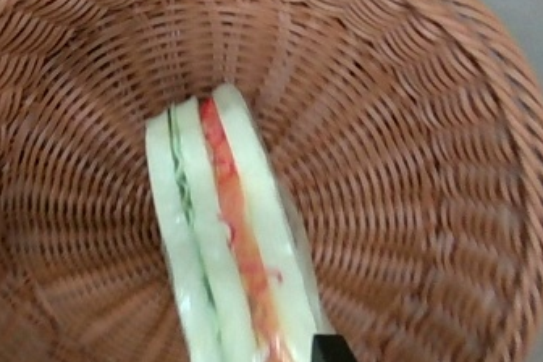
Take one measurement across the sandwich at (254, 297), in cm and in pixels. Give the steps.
True span ~ 5.3 cm
Edges: (180, 314), (316, 284)
Span in the image = sqrt((316 - 180)**2 + (314 - 284)**2) = 139 px
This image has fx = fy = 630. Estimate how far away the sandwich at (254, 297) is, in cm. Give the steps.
Depth = focal length * true span / span in the image = 630 * 5.3 / 139 = 24.0 cm
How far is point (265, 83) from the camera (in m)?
0.289
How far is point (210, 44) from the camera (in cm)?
28.8
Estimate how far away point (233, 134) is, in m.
0.258
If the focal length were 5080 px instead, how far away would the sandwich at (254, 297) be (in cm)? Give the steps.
Depth = focal length * true span / span in the image = 5080 * 5.3 / 139 = 193.7 cm
